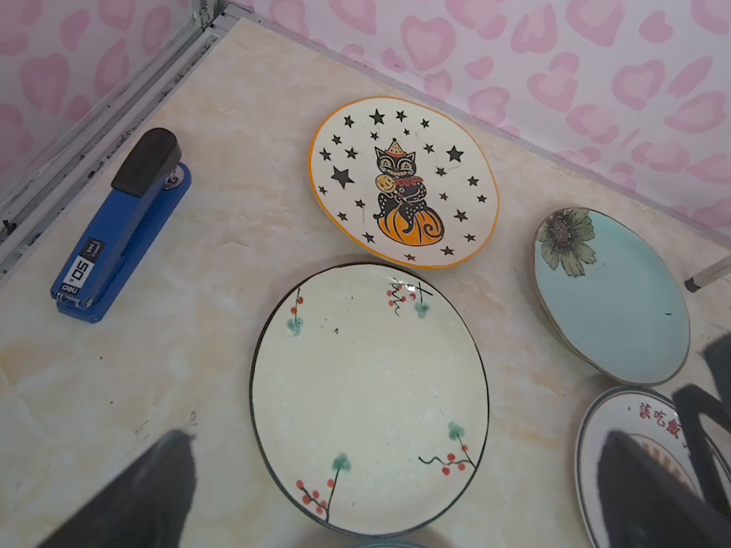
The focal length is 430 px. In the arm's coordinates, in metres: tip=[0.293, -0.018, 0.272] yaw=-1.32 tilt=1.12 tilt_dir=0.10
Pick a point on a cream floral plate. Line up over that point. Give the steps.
Cream floral plate: pixel (367, 370)
Where the gripper would land: (269, 522)
Gap right in the image ≈ 0.065 m
Gap up in the image ≈ 0.102 m
Image right, in the arm's axes = (cos(yaw), sin(yaw)) = (cos(-1.32), sin(-1.32)) = (0.248, -0.969)
Image up, in the arm's axes = (-sin(yaw), cos(yaw)) = (0.969, 0.248)
Move = gap right × image right + gap up × image up = 0.065 × (0.248, -0.969) + 0.102 × (0.969, 0.248) = (0.115, -0.038) m
Target = tip + move = (0.293, -0.018) + (0.115, -0.038) = (0.408, -0.056) m
Length of the move = √(0.115² + (-0.038)²) = 0.121 m
Lined up already (within 0.02 m)? 0.121 ≥ 0.02, so no
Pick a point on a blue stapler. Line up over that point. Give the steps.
Blue stapler: pixel (151, 182)
Where the gripper would land: (269, 522)
Gap right in the image ≈ -0.132 m
Gap up in the image ≈ 0.209 m
Image right, in the arm's axes = (cos(yaw), sin(yaw)) = (cos(-1.32), sin(-1.32)) = (0.248, -0.969)
Image up, in the arm's axes = (-sin(yaw), cos(yaw)) = (0.969, 0.248)
Move = gap right × image right + gap up × image up = -0.132 × (0.248, -0.969) + 0.209 × (0.969, 0.248) = (0.170, 0.180) m
Target = tip + move = (0.293, -0.018) + (0.170, 0.180) = (0.463, 0.162) m
Length of the move = √(0.170² + 0.180²) = 0.248 m
Lined up already (within 0.02 m)? 0.248 ≥ 0.02, so no
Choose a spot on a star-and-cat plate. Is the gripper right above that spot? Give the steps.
Star-and-cat plate: pixel (401, 174)
Where the gripper would land: (269, 522)
Gap right in the image ≈ 0.097 m
Gap up in the image ≈ 0.309 m
Image right, in the arm's axes = (cos(yaw), sin(yaw)) = (cos(-1.32), sin(-1.32)) = (0.248, -0.969)
Image up, in the arm's axes = (-sin(yaw), cos(yaw)) = (0.969, 0.248)
Move = gap right × image right + gap up × image up = 0.097 × (0.248, -0.969) + 0.309 × (0.969, 0.248) = (0.323, -0.017) m
Target = tip + move = (0.293, -0.018) + (0.323, -0.017) = (0.616, -0.035) m
Length of the move = √(0.323² + (-0.017)²) = 0.323 m
Lined up (within 0.02 m)? 0.323 ≥ 0.02, so no
